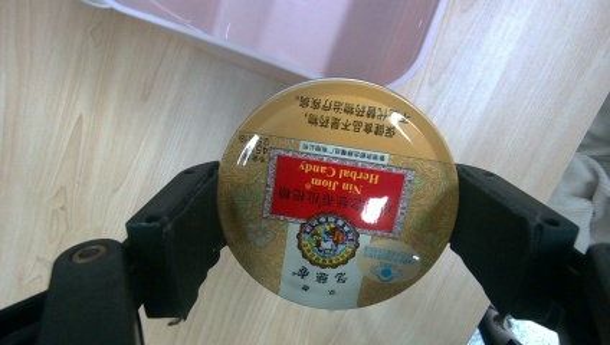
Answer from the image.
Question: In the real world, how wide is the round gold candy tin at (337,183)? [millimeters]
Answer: Probably around 67 mm.

